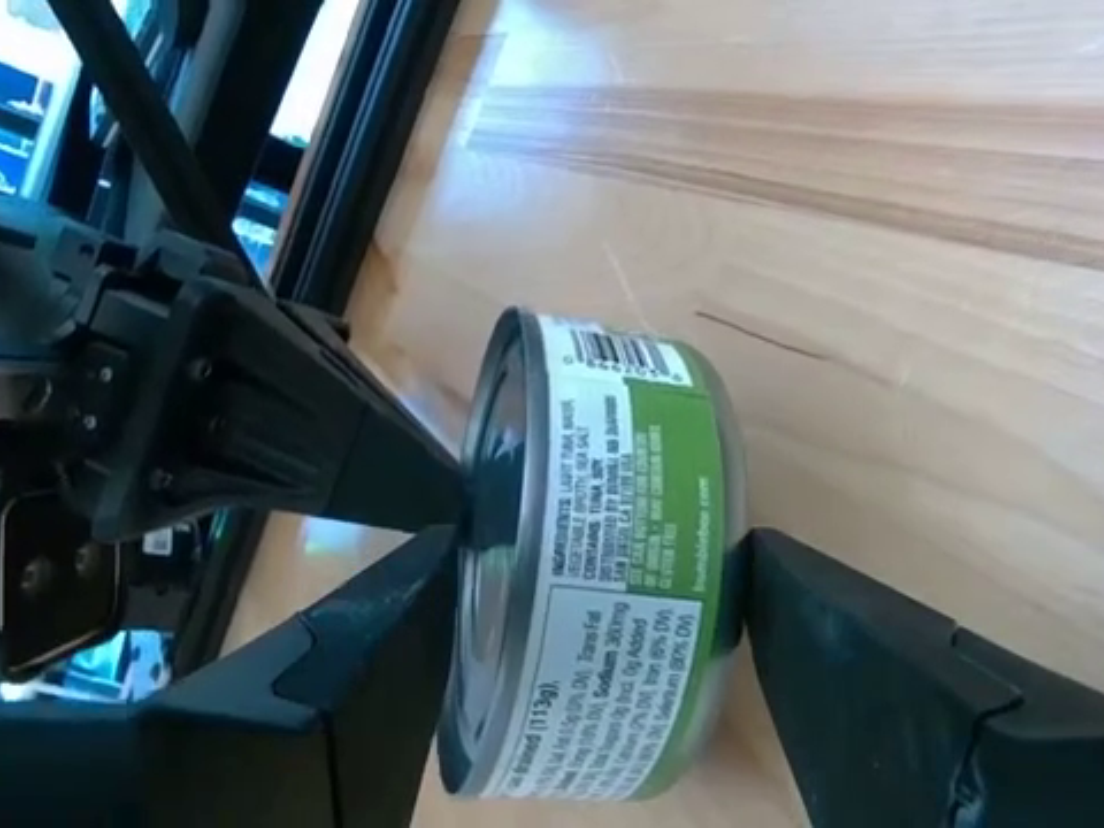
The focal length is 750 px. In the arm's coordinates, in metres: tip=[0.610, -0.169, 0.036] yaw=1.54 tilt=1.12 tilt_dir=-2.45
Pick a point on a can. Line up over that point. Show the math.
Can: at (606, 461)
Where the gripper would land: (606, 551)
Error right in the image ≈ 0.011 m
Error up in the image ≈ 0.009 m
Image right, in the arm's axes = (cos(yaw), sin(yaw)) = (cos(1.54), sin(1.54)) = (0.031, 1.000)
Image up, in the arm's axes = (-sin(yaw), cos(yaw)) = (-1.000, 0.031)
Move = error right × image right + error up × image up = 0.011 × (0.031, 1.000) + 0.009 × (-1.000, 0.031) = (-0.009, 0.011) m
Goal = tip + move = (0.610, -0.169) + (-0.009, 0.011) = (0.601, -0.158) m
Distance to move = √((-0.009)² + 0.011²) = 0.014 m
Already lined up (within 0.02 m)? 0.014 < 0.02, so yes
